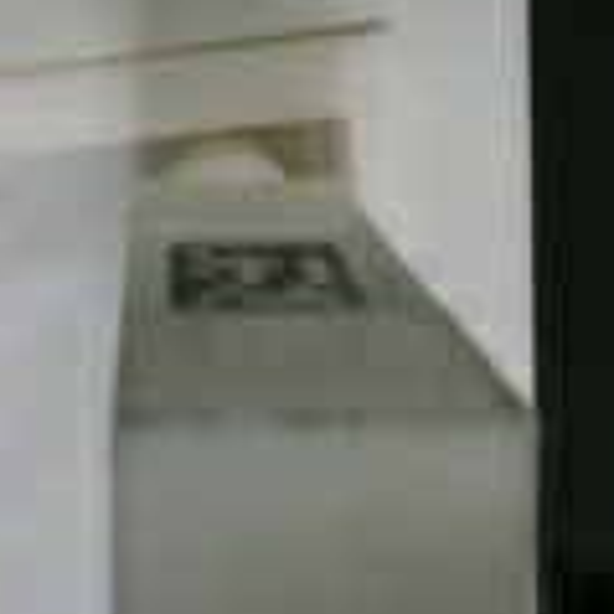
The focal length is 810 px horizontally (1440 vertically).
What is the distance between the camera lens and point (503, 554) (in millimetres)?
63

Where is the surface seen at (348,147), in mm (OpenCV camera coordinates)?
(6, -13, 121)

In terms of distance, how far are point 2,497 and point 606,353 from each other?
113 millimetres

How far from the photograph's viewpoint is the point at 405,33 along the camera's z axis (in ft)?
0.40

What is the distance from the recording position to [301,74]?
119mm

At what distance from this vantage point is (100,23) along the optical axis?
113mm

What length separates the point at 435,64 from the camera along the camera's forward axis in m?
0.12

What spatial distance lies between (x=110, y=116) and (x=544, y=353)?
87mm

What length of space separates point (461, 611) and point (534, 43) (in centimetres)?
10.2

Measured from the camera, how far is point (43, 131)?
115 millimetres

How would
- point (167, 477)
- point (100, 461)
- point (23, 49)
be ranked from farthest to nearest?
point (100, 461) > point (23, 49) > point (167, 477)

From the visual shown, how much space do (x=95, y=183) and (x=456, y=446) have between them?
0.309 feet

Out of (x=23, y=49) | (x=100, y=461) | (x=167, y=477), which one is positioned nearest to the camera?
(x=167, y=477)

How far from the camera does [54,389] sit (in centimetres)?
14.4

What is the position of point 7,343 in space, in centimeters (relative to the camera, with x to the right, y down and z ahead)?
(-5.3, 0.4, 14.1)

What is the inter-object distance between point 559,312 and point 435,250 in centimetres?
4.4

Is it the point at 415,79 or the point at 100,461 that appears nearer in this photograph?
the point at 415,79

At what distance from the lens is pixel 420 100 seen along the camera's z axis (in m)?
0.12

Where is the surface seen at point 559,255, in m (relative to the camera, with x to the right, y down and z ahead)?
(0.046, -0.006, 0.158)

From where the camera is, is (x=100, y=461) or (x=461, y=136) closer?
(x=461, y=136)

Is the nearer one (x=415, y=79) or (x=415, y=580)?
(x=415, y=580)

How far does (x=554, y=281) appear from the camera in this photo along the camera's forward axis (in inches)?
6.24

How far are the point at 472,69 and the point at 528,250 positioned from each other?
0.02 metres
